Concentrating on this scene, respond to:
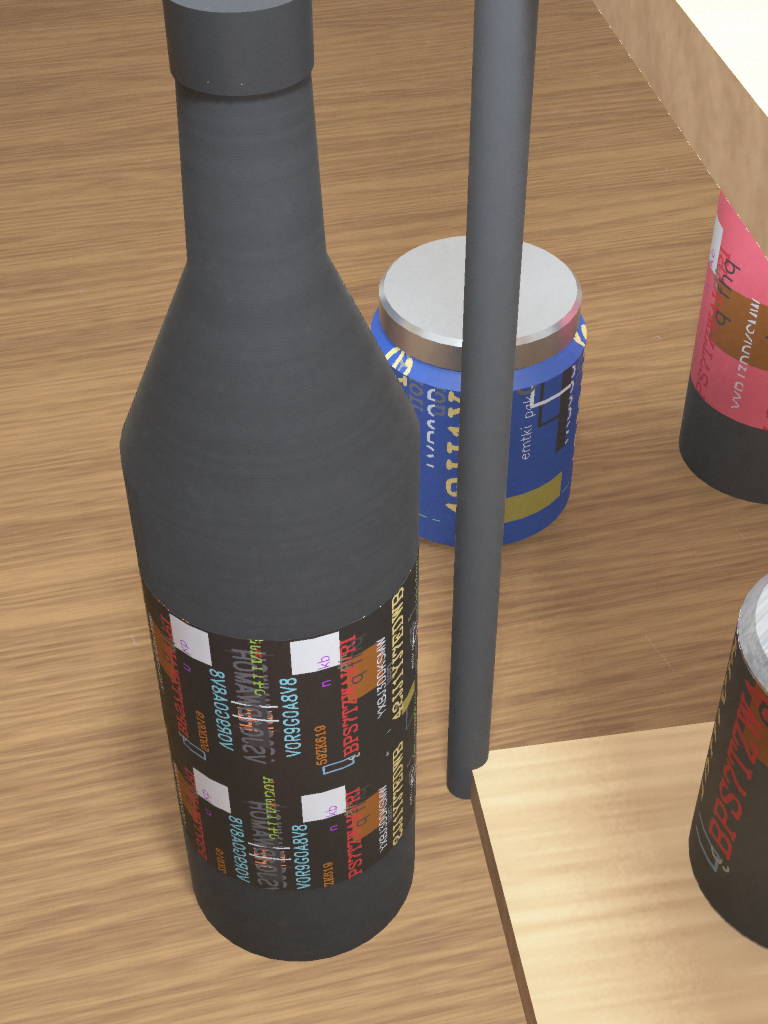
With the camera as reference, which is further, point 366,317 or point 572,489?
point 366,317

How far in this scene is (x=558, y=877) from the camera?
46.0cm

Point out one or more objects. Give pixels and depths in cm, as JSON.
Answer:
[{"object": "bottle", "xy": [275, 517], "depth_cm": 33.1}]

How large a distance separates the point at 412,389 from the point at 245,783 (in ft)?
0.661

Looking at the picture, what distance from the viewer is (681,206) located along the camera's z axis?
0.811 meters

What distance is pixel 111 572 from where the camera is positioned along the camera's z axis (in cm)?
59.1

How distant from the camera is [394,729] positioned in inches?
15.92

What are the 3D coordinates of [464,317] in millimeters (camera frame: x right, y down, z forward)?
(21, -51, 374)

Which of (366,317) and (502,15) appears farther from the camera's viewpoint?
(366,317)

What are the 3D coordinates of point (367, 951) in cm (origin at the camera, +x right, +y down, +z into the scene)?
(-0.5, 14.2, 45.9)

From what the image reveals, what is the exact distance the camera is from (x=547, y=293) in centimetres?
55.3

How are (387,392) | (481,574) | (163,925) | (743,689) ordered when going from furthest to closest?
(163,925) > (481,574) > (743,689) > (387,392)

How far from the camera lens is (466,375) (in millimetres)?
384

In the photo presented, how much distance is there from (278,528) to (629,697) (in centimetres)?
24.6

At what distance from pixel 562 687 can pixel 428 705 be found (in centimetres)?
5.2

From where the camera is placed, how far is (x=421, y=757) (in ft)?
1.698

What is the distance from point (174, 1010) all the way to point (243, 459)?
207mm

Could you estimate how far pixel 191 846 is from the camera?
446 millimetres
